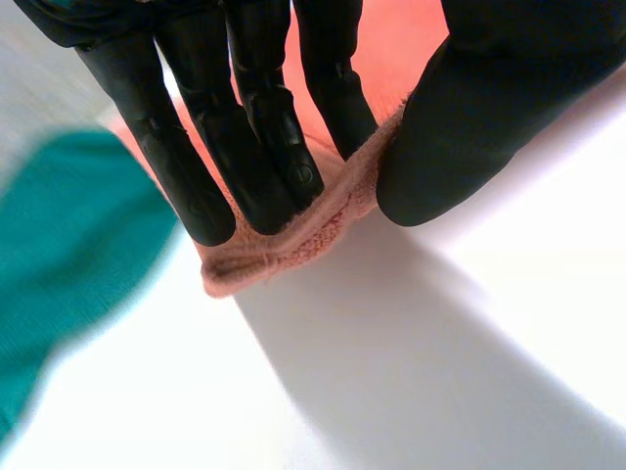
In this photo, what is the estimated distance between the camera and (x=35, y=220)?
12.05 inches

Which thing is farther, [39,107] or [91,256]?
[39,107]

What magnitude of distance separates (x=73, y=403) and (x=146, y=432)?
59 millimetres

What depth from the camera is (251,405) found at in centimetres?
20.1

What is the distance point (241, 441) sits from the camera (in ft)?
0.635

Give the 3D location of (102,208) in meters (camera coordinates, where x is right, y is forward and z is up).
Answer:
(-0.162, 0.293, 0.023)

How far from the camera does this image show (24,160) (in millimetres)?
315

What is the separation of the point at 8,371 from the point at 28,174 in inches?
6.29

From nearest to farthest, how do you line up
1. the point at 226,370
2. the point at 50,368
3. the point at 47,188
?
the point at 226,370 → the point at 50,368 → the point at 47,188

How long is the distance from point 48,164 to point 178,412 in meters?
0.236

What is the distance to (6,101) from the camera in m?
0.564

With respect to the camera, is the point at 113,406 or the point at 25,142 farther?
the point at 25,142

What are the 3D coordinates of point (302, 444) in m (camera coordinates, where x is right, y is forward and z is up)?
(-0.005, 0.185, -0.100)

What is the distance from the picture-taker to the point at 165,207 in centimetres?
29.8

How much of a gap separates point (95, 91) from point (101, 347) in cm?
52.3

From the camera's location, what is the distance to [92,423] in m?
0.221

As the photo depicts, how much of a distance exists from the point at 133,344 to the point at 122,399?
0.033m

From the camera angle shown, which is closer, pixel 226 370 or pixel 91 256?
pixel 226 370

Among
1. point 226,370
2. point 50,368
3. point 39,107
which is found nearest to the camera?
point 226,370

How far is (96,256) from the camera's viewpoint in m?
0.282

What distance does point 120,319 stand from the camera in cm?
25.4

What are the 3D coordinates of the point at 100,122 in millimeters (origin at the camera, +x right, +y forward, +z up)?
(-357, 637, 193)
